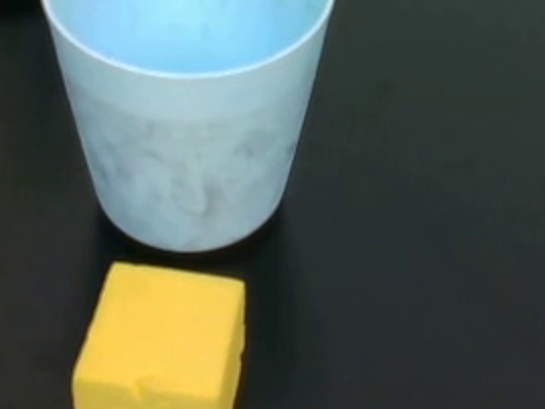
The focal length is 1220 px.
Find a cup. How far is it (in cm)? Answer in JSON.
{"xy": [187, 3], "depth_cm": 36.5}
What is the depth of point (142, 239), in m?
0.35
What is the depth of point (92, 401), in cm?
28.5
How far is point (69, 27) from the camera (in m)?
0.33
